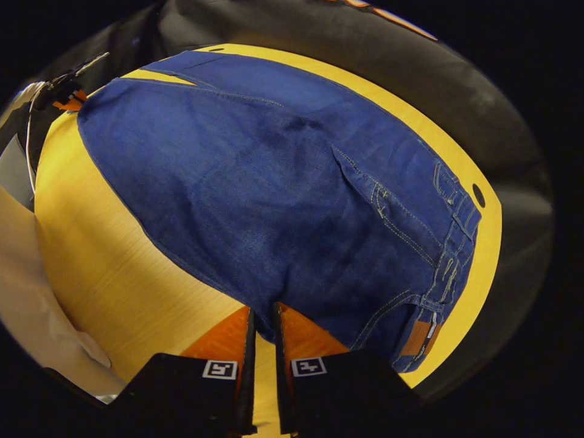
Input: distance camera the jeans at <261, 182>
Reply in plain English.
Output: Around 17.2 centimetres.
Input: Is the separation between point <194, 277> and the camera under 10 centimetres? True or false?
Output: false
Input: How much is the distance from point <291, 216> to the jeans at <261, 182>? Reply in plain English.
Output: Around 4.5 centimetres.
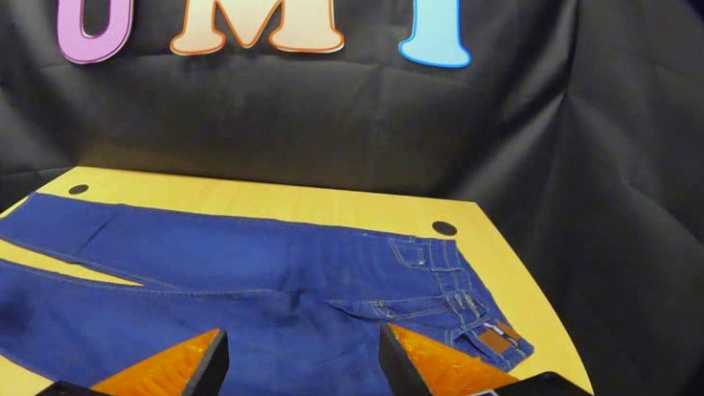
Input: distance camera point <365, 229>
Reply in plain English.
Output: Around 57.5 centimetres.
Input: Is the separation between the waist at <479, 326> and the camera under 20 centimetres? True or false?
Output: false
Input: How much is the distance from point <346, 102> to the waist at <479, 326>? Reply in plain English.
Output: Around 54.0 centimetres.
